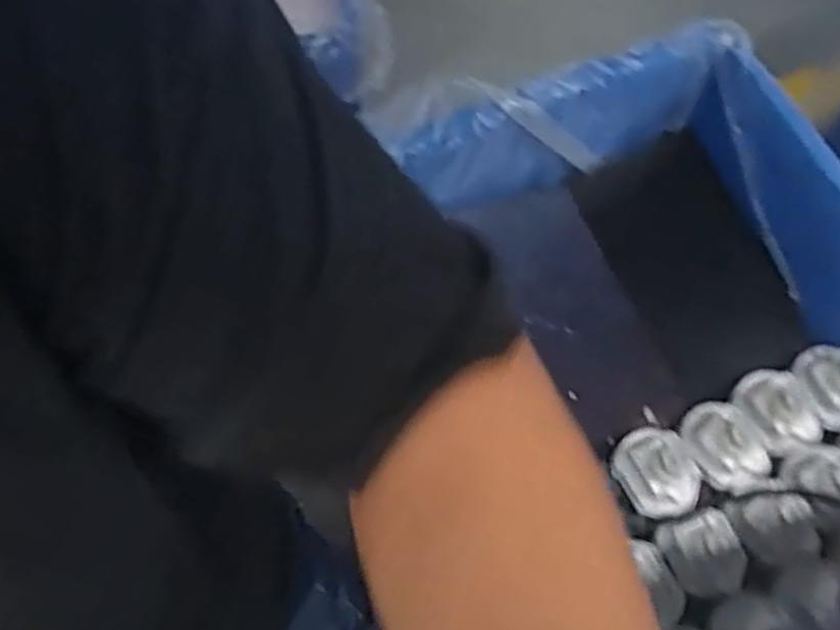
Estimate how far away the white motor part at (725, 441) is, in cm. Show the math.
Edges: (702, 402), (749, 486)
True size ≈ 8.2 cm
Size in the image = √((749 - 702)² + (486 - 402)²) = 96 px
Focal length ≈ 780 px
Depth = focal length × true size / size in the image = 780 × 8.2 / 96 = 66.6 cm
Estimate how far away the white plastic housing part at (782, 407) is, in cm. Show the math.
Edges: (754, 371), (810, 444)
True size ≈ 8.0 cm
Size in the image = √((810 - 754)² + (444 - 371)²) = 92 px
Depth = focal length × true size / size in the image = 780 × 8.0 / 92 = 67.8 cm
